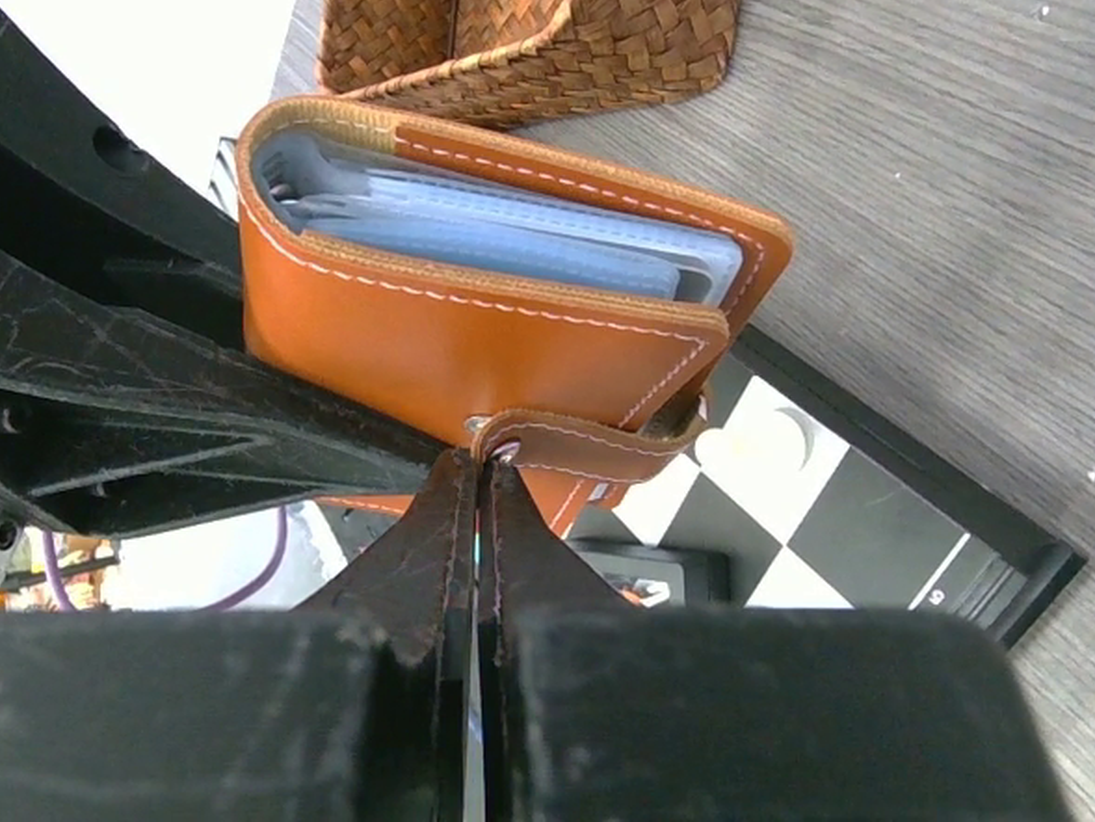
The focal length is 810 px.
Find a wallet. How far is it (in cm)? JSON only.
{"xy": [504, 287], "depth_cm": 10.7}
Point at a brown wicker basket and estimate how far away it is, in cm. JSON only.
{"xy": [488, 12], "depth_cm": 40.7}
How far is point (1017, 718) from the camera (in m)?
0.032
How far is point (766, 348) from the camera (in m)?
0.263
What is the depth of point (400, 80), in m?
0.325
